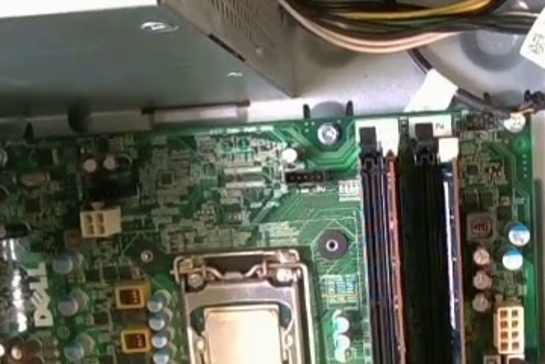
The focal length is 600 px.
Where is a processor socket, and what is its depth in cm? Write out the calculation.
Position in the image: (247, 299)
Endpoints: (188, 340), (308, 323)
Size in pixels = √((308 − 188)² + (340 − 323)²) = 121 px
Actual size ≈ 4.8 cm
Distance = focal length × actual size / size in pixels = 600 × 4.8 / 121 = 23.8 cm
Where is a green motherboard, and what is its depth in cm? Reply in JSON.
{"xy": [68, 258], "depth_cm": 23.5}
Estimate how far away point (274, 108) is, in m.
0.240
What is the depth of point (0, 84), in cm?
15.5
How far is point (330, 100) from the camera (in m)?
0.241
